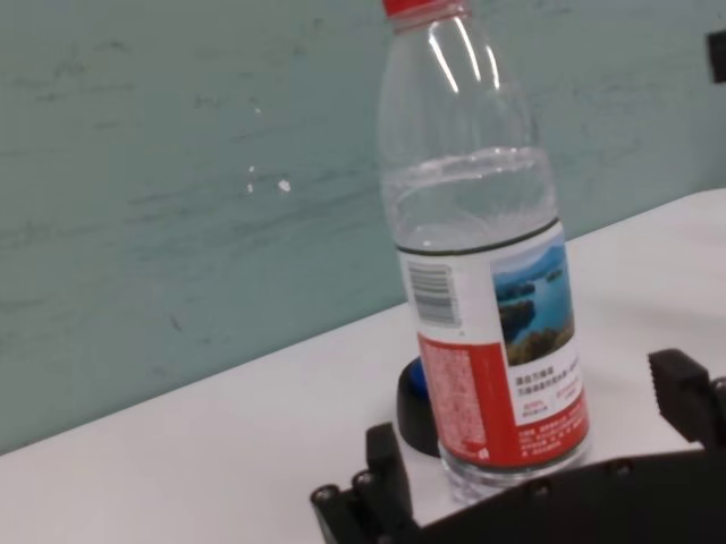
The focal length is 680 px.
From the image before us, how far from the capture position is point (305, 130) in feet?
1.712

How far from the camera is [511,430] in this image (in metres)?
0.260

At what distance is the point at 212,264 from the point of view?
1.678ft

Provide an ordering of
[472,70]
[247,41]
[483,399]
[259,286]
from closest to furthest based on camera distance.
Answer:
[472,70]
[483,399]
[247,41]
[259,286]

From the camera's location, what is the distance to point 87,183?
463mm

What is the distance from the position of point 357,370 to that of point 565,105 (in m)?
0.326

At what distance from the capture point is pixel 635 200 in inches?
27.04

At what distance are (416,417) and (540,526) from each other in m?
0.220

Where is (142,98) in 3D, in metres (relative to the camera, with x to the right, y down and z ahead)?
(-0.155, -0.127, 0.466)

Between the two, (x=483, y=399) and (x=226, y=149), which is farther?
(x=226, y=149)

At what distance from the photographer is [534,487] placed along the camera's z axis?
5.67 inches

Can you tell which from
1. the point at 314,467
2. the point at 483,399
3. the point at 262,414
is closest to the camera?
the point at 483,399

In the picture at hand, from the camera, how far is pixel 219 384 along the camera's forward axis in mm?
503

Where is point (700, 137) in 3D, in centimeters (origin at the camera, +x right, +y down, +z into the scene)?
(33.9, -15.1, 70.8)

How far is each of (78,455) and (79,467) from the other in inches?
0.79

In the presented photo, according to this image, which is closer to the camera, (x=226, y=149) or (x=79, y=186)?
(x=79, y=186)

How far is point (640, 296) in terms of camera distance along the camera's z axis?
497mm

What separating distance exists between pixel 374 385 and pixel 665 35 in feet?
1.529

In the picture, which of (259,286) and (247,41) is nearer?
(247,41)

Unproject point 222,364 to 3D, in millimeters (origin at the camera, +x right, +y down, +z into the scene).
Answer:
(-115, 62, 532)

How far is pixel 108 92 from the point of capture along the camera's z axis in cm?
45.7

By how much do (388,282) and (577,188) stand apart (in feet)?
0.704

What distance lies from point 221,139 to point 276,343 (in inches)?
6.47
